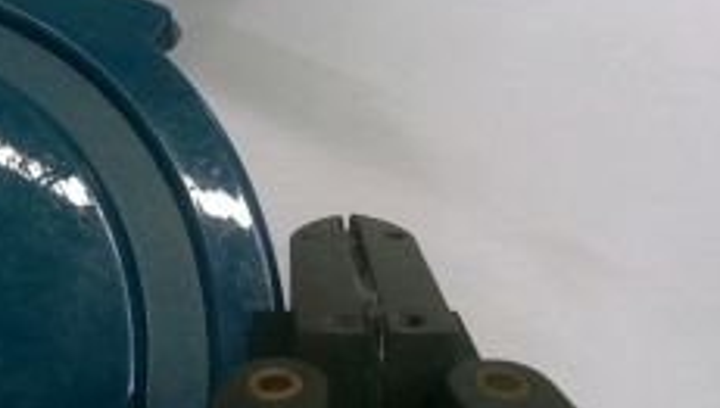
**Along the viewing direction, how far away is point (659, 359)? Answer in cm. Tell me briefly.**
The estimated depth of point (659, 359) from the camera is 17.4 cm.

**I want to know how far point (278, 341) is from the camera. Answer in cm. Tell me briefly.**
From the viewpoint of this photo, point (278, 341) is 8.6 cm away.

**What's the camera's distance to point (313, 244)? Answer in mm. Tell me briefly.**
Point (313, 244) sits 109 mm from the camera.

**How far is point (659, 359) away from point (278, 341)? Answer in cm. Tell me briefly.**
As the crow flies, point (659, 359) to point (278, 341) is 12.3 cm.

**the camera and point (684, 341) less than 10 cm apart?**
no

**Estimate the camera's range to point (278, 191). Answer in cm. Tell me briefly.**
Point (278, 191) appears at a camera distance of 17.4 cm.

